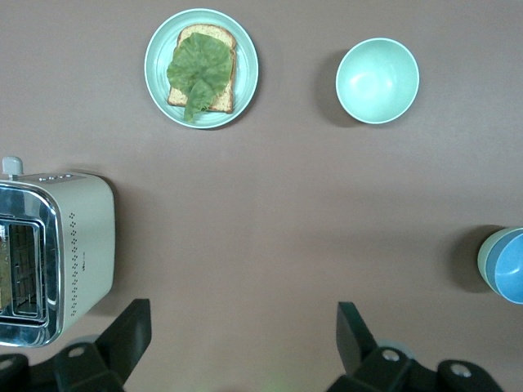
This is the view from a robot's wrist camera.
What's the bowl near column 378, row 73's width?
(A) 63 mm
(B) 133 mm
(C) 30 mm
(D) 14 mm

(B) 133 mm

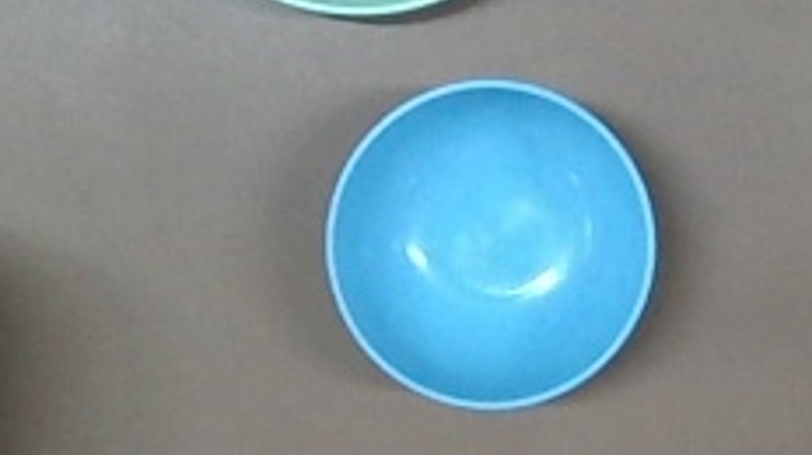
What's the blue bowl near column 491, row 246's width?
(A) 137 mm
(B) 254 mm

(A) 137 mm

